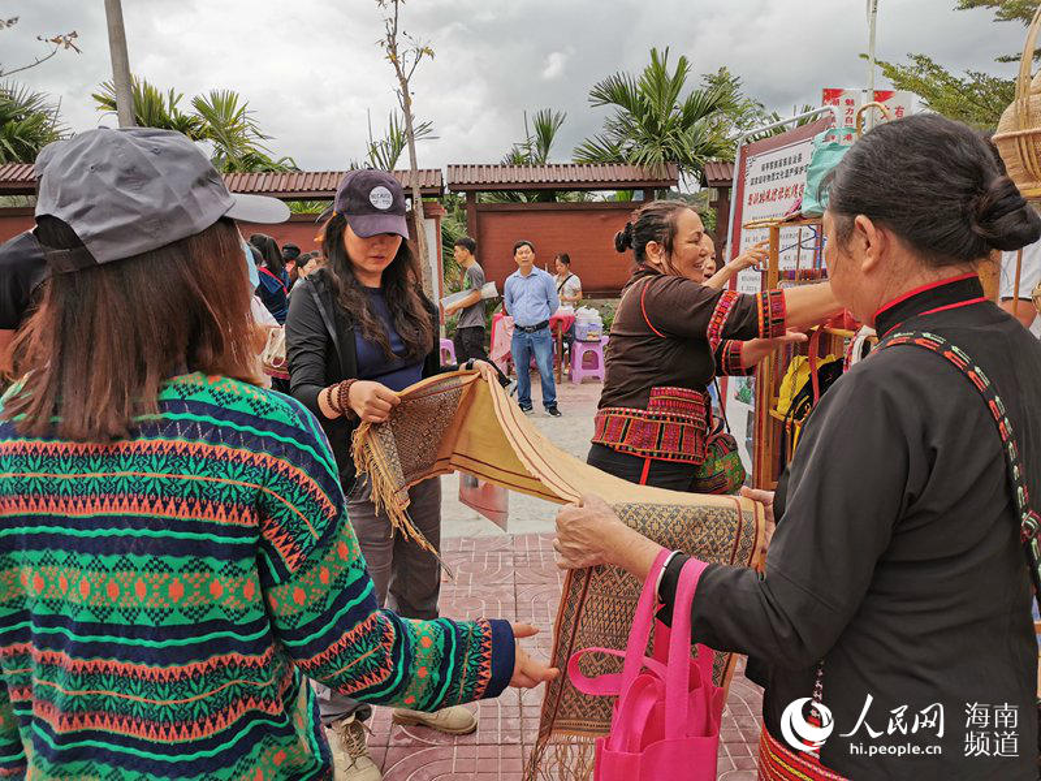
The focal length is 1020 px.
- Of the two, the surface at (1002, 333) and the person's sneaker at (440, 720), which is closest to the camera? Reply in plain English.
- Measured from the camera, the closer of the surface at (1002, 333) and the person's sneaker at (440, 720) is the surface at (1002, 333).
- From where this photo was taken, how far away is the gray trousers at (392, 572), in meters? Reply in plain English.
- The estimated depth of the gray trousers at (392, 572) from the camera is 2.759 m.
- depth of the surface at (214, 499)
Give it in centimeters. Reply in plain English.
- The estimated depth of the surface at (214, 499) from the camera is 141.8 cm.
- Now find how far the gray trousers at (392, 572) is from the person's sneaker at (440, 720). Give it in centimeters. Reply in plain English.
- Between the person's sneaker at (440, 720) and the gray trousers at (392, 572), the distance is 43.8 cm.
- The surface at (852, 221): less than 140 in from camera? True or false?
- true
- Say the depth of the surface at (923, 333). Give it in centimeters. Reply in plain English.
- In camera coordinates, the surface at (923, 333) has a depth of 152.7 cm.
